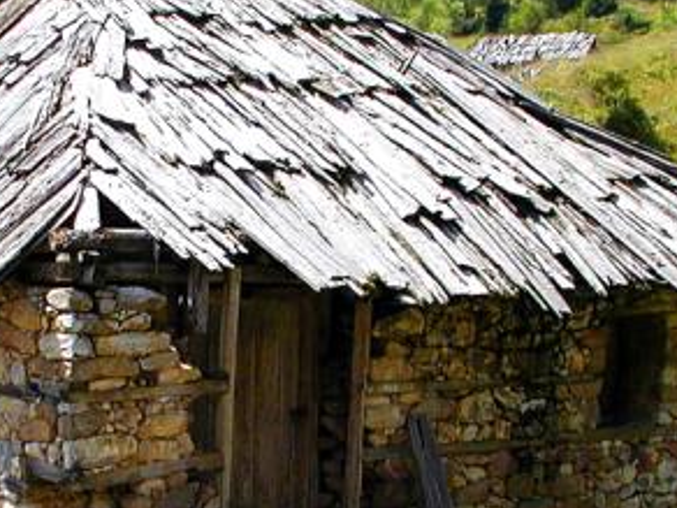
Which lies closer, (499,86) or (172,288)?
(172,288)

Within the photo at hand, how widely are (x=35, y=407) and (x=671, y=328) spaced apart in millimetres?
6016

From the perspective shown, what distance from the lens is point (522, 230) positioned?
35.8ft

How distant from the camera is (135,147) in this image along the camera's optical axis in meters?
9.59

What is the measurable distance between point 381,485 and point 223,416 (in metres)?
1.69

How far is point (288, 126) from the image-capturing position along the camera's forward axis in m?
10.9

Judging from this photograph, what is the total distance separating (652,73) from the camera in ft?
162

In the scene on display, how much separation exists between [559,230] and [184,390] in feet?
12.0

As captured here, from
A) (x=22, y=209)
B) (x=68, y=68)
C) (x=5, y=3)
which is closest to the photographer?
(x=22, y=209)

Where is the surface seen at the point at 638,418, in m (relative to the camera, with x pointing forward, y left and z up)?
(12.36, -2.70, -1.49)

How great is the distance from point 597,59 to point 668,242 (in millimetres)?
42578

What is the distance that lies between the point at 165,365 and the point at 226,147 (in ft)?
5.96

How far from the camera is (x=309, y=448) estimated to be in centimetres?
1096

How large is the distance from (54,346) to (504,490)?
4409mm

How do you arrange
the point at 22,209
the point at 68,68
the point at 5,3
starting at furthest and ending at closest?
the point at 5,3 > the point at 68,68 > the point at 22,209

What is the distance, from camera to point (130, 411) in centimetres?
907

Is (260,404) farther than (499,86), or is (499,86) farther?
(499,86)

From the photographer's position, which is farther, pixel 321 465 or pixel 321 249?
pixel 321 465

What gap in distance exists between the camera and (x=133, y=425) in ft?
29.9

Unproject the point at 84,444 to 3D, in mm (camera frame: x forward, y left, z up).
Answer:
(8801, 1687, -1264)

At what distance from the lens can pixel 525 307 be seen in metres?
11.2

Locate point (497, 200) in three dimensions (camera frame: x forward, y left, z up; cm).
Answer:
(1118, -129, 43)

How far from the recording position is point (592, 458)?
1185cm
